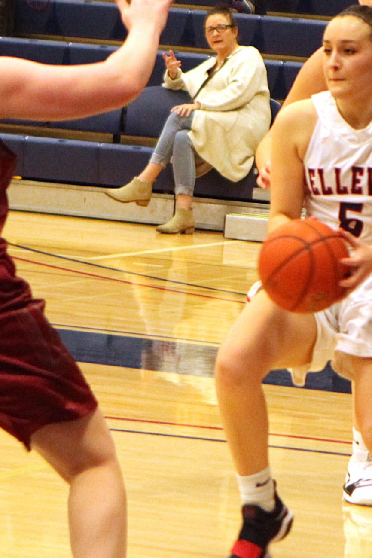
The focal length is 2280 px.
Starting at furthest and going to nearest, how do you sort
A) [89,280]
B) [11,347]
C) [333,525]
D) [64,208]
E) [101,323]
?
[64,208]
[89,280]
[101,323]
[333,525]
[11,347]

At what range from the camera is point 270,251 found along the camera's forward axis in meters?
4.64

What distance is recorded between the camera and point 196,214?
52.4 ft

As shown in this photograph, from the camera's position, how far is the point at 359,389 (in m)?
4.90

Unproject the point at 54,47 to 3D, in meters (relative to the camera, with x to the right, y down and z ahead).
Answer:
(-0.99, -1.74, 17.13)

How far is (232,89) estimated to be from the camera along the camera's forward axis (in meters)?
15.4

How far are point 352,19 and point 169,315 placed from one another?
5.71m

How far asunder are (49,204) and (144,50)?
1281cm

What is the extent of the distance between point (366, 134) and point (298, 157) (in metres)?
0.22

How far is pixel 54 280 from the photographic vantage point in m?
11.8

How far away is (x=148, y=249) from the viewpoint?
14.1m

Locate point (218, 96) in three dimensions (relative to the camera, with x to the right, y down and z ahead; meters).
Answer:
(0.22, -1.24, 15.53)

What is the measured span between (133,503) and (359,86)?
152cm

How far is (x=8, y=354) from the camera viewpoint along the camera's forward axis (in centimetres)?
387

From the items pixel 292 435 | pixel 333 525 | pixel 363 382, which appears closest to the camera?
pixel 363 382

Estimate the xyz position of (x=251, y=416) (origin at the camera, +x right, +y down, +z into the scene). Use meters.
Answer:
(0.14, 0.30, 5.03)

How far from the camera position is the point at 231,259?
1369cm

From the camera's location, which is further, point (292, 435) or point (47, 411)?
point (292, 435)

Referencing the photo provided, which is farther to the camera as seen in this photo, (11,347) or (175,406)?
(175,406)

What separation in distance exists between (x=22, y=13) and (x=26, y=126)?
4.25ft

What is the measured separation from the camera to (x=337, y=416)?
791cm

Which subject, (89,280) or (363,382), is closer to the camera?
(363,382)

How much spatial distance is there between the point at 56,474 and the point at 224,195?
31.5ft
